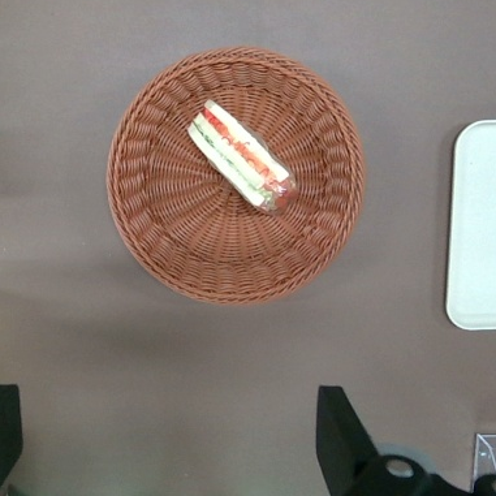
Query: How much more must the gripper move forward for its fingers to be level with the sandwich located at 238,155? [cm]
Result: ~38.0 cm.
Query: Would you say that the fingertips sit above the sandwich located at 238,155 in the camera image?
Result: No.
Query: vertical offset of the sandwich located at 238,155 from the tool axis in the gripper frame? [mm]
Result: Up by 70 mm.
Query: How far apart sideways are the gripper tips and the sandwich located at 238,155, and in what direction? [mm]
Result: Right by 44 mm.
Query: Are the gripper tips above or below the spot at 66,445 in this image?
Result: Above.
